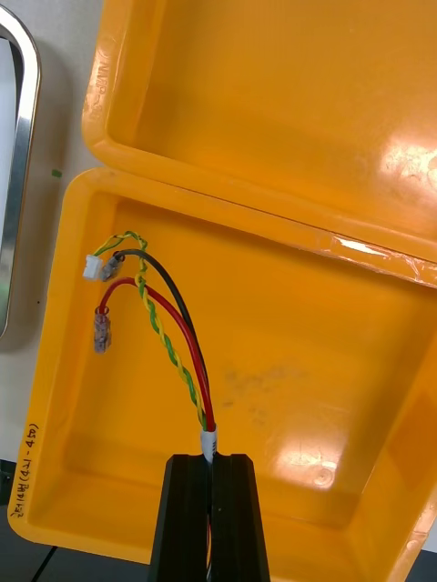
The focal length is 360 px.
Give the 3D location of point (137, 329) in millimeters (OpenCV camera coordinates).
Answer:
(-64, 35, 319)

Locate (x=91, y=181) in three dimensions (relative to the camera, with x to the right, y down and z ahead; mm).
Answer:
(-75, -69, 226)

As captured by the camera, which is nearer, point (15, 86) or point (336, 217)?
point (336, 217)

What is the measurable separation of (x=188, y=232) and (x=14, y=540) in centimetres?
43.9

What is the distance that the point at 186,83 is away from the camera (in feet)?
0.887

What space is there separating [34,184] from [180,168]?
0.139 metres

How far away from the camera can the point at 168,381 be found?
33.1cm

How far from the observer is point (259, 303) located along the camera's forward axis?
0.314m

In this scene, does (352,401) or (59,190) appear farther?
(352,401)

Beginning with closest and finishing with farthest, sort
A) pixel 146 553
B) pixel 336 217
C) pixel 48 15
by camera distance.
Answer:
pixel 336 217 < pixel 48 15 < pixel 146 553

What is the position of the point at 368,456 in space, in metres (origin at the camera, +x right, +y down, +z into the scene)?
(0.157, 0.165, 0.354)

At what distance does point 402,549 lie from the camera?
11.94 inches

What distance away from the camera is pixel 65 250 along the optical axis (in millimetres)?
237

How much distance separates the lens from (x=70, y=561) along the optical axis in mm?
431

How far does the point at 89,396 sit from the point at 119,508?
0.351ft

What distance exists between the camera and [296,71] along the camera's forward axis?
0.269m

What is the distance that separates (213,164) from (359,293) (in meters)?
0.166

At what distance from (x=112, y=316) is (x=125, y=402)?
0.084 meters

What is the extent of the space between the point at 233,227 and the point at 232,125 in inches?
3.85

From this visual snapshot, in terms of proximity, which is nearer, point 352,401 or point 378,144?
point 378,144

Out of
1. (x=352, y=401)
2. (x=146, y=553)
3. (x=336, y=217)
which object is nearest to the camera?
(x=336, y=217)

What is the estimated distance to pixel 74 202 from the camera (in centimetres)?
22.9

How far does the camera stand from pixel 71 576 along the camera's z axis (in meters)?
0.421
